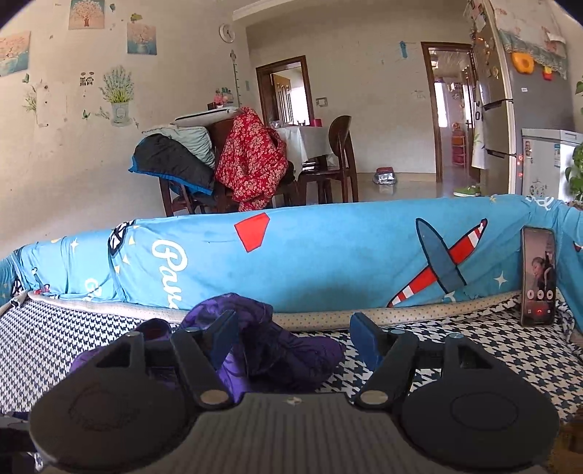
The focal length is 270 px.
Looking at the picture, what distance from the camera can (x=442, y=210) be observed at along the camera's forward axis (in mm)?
369

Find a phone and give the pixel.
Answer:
(539, 276)

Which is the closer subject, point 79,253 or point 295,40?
point 79,253

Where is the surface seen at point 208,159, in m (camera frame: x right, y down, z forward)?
(-0.489, -0.542, 1.455)

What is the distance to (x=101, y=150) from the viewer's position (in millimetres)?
1318

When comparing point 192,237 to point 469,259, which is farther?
point 192,237

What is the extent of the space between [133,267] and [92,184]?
1291mm

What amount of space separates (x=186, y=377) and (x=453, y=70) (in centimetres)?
470.4

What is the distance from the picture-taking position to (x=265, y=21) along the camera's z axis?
292.1cm

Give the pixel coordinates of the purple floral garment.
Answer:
[276,346]

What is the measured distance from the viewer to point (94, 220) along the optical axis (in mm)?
1344

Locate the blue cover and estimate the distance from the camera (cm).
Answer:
(328,255), 41.3 cm

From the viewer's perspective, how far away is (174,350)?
0.076 metres

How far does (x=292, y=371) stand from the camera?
0.256 m

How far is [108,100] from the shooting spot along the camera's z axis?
127.0cm

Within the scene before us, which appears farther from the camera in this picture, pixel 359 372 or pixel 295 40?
pixel 295 40

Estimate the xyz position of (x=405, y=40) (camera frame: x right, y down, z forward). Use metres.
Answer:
(1.507, -2.852, 2.576)

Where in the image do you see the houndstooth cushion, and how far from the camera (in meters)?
[510,348], 0.269 meters

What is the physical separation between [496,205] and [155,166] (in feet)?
5.180

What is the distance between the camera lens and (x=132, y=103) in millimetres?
1453

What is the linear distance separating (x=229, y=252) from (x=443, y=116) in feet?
14.466
